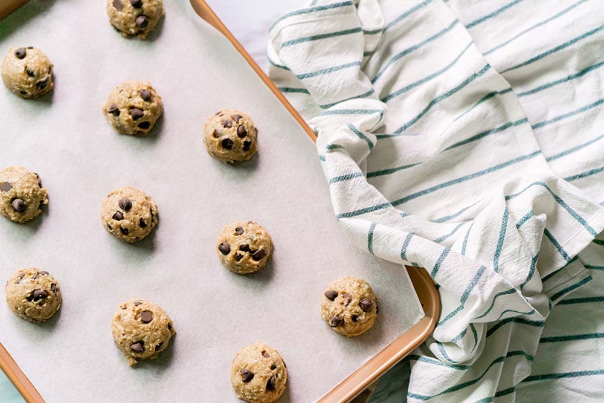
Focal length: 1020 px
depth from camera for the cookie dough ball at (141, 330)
~66.2 cm

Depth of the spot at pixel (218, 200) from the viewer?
~69.3 cm

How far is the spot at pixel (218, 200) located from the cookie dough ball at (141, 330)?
~10.1 cm

